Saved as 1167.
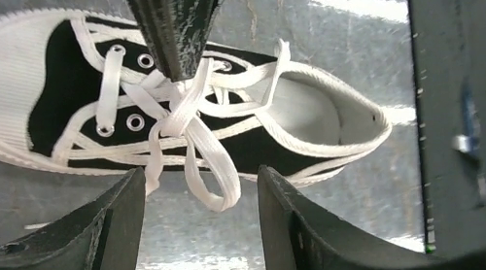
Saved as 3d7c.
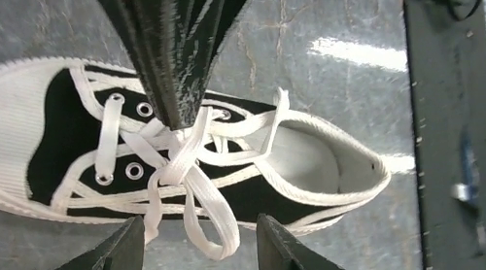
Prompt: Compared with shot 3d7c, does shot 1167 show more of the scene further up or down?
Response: down

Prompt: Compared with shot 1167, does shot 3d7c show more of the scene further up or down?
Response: up

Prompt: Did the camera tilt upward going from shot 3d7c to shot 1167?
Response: no

